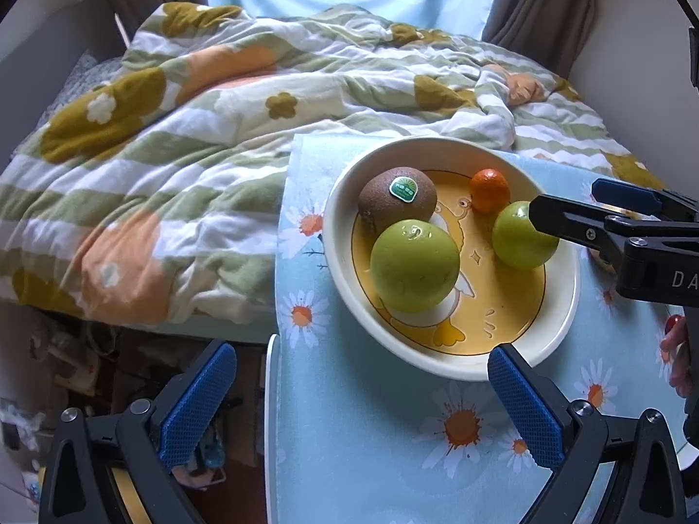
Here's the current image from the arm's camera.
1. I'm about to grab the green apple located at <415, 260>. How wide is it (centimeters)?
5 centimetres wide.
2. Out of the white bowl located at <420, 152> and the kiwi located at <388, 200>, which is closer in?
Closer: the kiwi
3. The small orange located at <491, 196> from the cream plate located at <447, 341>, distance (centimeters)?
12 centimetres or so.
